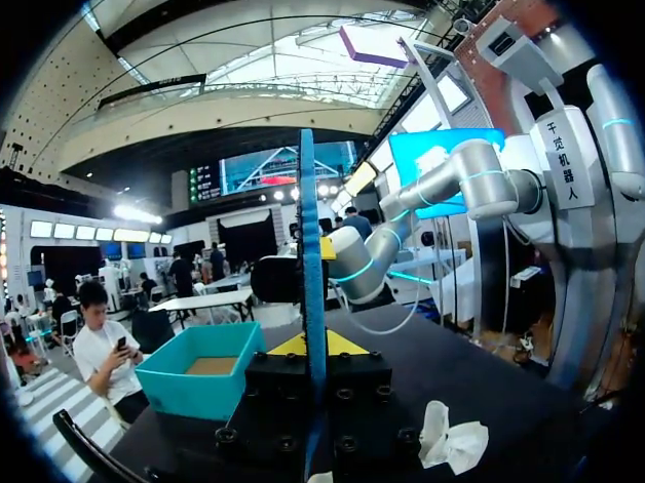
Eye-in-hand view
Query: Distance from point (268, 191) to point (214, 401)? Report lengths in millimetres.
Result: 6254 mm
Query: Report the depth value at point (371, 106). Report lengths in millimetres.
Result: 4969 mm
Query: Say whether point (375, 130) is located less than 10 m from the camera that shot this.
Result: yes
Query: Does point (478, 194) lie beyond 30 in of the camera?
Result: no
